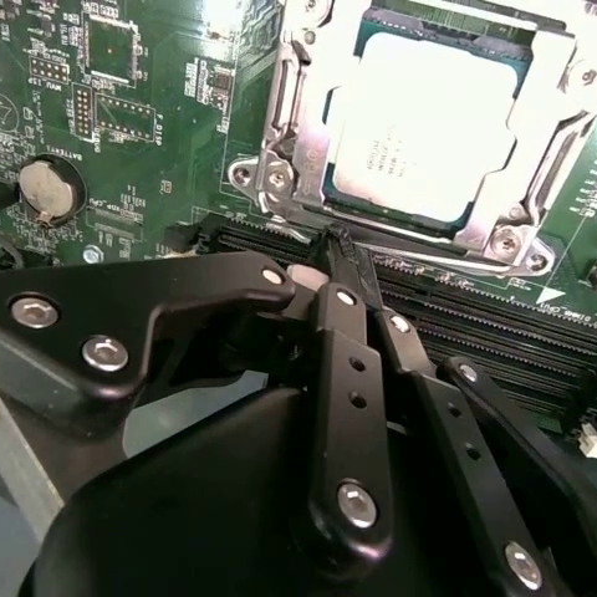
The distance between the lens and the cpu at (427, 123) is 130 mm.
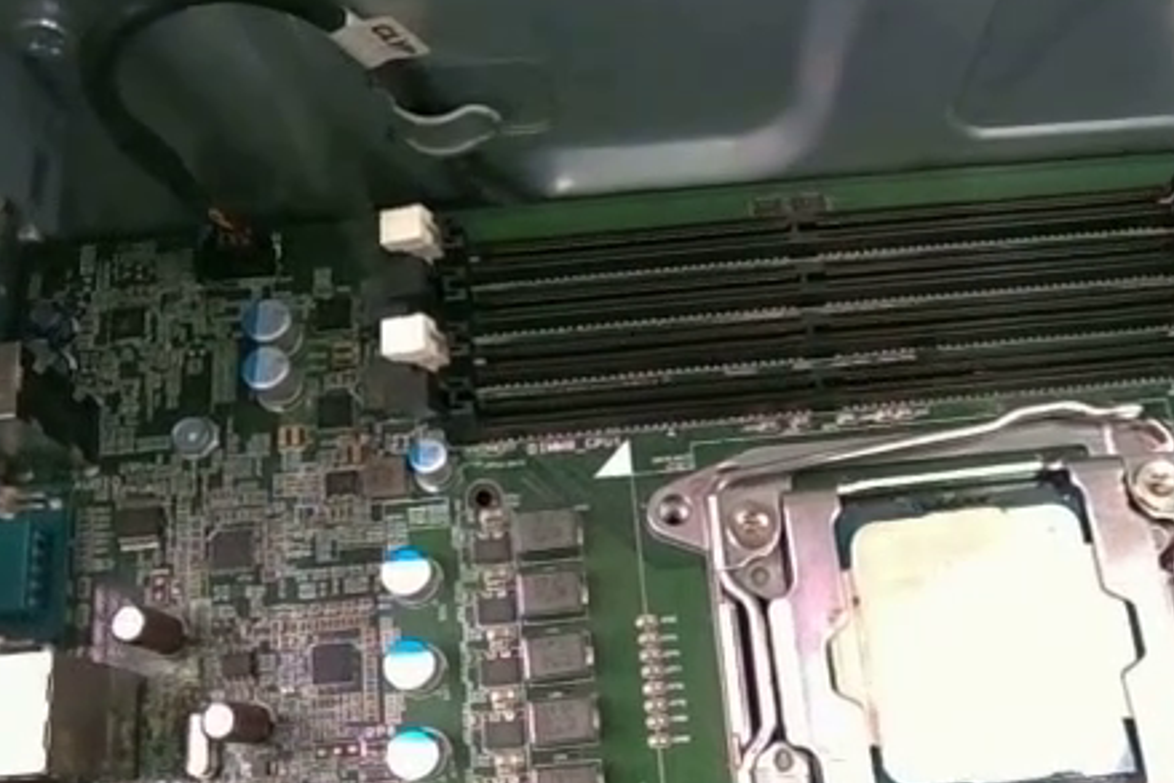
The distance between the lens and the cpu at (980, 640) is 170 mm.
